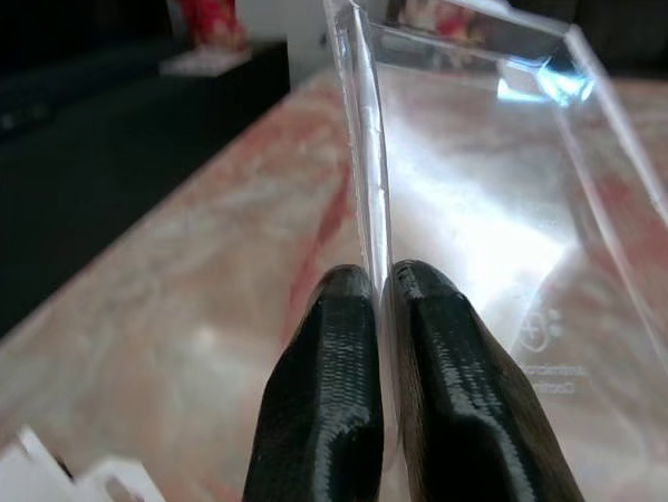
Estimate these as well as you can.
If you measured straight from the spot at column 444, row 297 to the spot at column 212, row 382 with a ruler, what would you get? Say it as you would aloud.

nineteen centimetres

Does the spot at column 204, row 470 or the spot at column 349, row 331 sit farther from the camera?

the spot at column 204, row 470

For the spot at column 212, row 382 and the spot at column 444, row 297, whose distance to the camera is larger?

the spot at column 212, row 382

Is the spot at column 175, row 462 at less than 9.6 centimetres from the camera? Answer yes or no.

no

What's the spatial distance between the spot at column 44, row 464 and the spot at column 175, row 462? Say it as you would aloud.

five centimetres

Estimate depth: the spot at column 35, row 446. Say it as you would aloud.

eighteen centimetres

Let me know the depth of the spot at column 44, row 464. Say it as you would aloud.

seventeen centimetres

